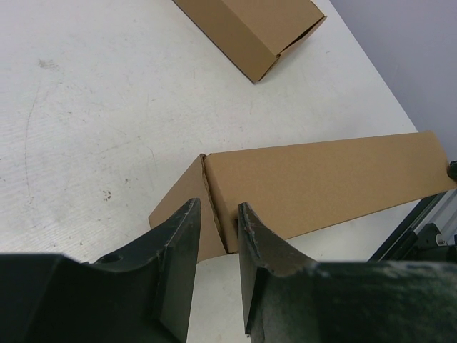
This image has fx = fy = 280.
**Is the separation between the cardboard @ column 254, row 31 and the tool tip below 54 centimeters?**
yes

